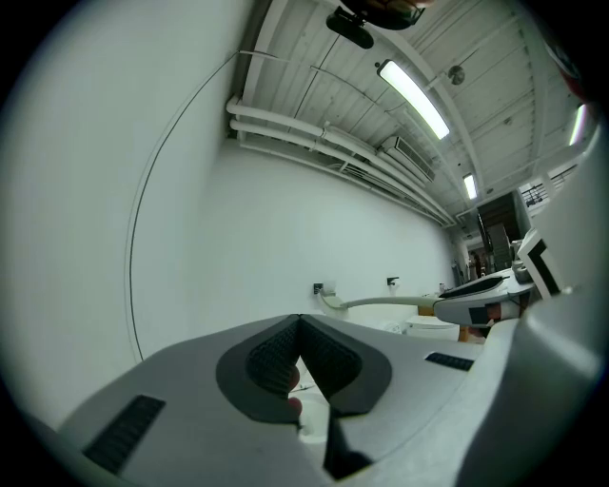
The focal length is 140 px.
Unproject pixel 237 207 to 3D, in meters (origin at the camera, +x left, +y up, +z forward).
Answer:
(0.594, 0.322, 1.216)

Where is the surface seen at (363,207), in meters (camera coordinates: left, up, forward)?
(-0.901, 0.527, 2.000)

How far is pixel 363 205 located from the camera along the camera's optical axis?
2012 mm

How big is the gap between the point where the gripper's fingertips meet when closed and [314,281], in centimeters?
124.8

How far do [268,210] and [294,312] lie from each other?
95.9 cm

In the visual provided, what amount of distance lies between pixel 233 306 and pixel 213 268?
1.081 feet

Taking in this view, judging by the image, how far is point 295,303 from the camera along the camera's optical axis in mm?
1176

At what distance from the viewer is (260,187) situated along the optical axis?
137.4 cm

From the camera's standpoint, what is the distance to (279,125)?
4.815 feet

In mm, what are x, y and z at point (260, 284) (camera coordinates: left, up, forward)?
(345, -336, 1108)

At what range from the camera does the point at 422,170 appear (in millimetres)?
1848

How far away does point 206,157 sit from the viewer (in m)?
0.963

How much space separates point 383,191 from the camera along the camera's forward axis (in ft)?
7.751

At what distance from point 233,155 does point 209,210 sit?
0.741 m

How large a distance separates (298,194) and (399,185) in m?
1.897

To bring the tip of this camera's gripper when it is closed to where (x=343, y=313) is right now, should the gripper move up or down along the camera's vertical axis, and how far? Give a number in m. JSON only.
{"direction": "down", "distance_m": 0.105}

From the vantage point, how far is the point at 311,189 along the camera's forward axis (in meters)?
1.662

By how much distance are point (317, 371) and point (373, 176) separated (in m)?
2.605

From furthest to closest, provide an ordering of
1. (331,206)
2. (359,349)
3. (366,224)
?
(366,224)
(331,206)
(359,349)

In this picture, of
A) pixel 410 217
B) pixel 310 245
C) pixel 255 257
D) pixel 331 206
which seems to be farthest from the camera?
pixel 410 217

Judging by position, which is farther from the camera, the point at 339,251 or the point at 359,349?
the point at 339,251

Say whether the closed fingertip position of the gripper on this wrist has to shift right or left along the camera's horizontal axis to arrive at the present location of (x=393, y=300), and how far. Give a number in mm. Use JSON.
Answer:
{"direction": "right", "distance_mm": 140}

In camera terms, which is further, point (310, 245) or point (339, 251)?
point (339, 251)

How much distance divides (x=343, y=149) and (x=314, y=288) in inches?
68.36

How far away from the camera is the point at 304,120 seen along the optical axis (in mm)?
1458

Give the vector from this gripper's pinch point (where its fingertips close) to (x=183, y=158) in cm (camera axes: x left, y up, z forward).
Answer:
(66.1, 51.8, 46.8)
